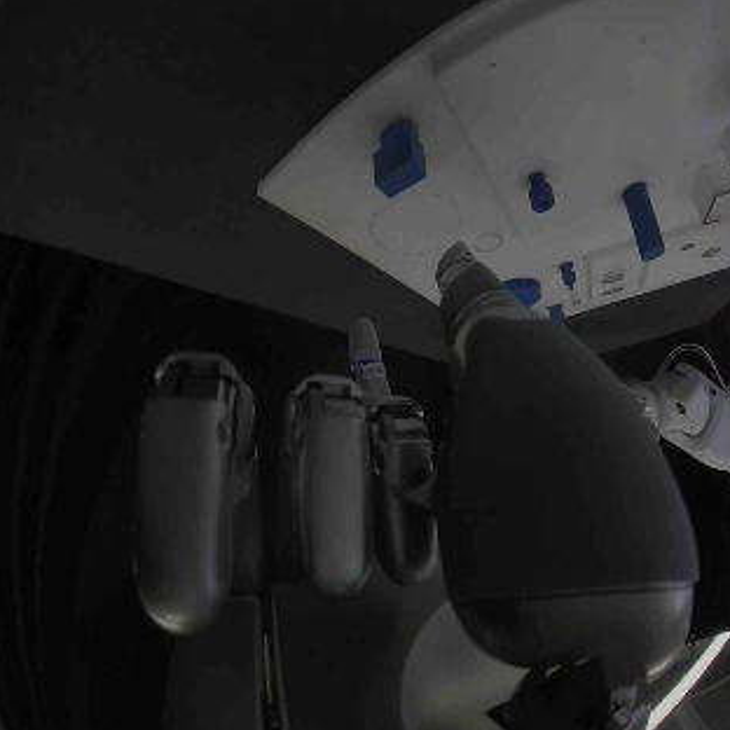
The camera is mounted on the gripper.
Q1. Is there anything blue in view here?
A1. Yes, there are several blue pieces.

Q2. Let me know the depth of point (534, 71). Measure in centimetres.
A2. It's about 8.8 cm away.

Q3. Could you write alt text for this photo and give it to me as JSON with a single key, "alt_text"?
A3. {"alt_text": "Dim view of a dark robotic hand near a pale board with blue pieces of various shapes on it."}

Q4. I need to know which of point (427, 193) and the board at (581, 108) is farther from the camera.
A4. Point (427, 193).

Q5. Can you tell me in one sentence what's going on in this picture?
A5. A dark robotic hand reaches toward a pale board fitted with several blue pieces in a dimly lit space, with part of a white robot arm visible at the right.

